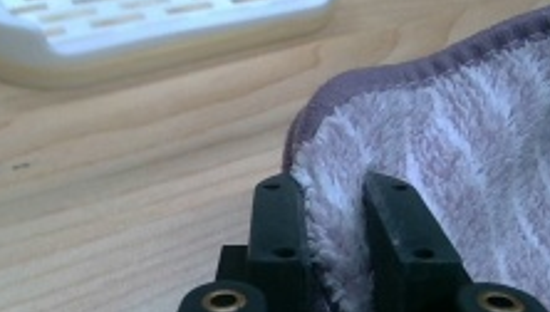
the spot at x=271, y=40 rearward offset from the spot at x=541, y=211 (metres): 0.12
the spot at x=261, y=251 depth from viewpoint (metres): 0.08
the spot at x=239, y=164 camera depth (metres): 0.19
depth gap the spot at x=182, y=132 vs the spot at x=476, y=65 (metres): 0.08
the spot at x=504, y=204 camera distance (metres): 0.12
